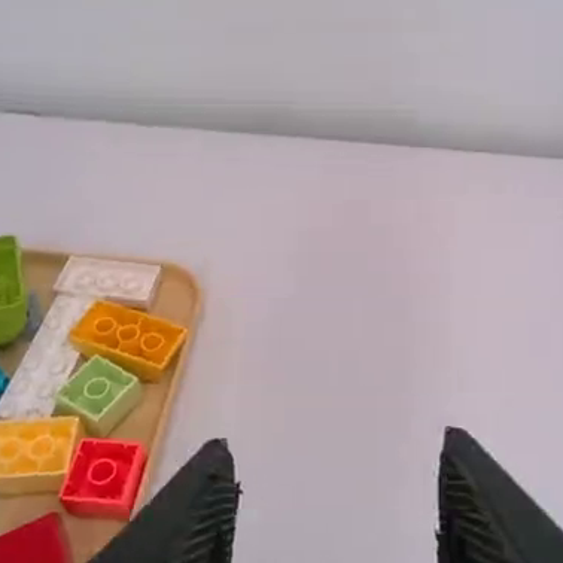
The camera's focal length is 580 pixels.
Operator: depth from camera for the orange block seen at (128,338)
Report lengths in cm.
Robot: I'd estimate 35.6cm.
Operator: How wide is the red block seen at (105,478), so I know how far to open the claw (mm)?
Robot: Maybe 36mm.
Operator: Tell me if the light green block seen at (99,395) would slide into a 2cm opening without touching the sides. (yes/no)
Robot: No
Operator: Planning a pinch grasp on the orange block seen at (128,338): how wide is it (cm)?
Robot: Probably around 3.6cm.
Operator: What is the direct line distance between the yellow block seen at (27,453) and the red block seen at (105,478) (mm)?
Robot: approx 42mm
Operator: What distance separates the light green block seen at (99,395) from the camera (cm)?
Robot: That's 31.8cm.
